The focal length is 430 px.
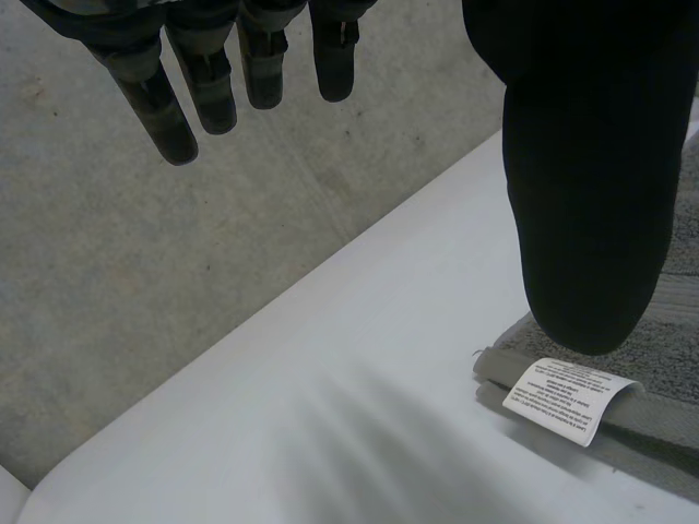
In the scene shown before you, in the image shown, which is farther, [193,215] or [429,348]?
[193,215]

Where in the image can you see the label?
(568, 399)

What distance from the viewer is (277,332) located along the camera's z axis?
21.34 inches

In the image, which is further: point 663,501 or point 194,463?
point 194,463

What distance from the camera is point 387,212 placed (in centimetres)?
75.1

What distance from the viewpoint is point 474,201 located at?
0.560 meters

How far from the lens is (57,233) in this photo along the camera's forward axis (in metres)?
0.562

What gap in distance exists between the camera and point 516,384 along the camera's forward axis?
227 mm

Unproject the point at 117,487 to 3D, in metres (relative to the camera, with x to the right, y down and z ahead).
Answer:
(-0.231, 0.220, 0.421)

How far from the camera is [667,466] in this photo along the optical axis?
169 mm

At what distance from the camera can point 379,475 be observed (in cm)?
24.8

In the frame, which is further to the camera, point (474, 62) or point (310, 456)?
point (474, 62)

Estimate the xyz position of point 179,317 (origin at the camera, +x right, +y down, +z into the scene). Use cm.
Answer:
(-25.3, 7.6, 63.3)

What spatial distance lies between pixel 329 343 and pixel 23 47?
53.0cm

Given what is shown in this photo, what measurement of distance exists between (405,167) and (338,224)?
0.164 metres

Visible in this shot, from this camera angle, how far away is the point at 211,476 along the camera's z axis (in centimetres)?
34.3

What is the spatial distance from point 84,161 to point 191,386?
332 millimetres

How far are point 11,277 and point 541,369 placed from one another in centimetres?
62.8
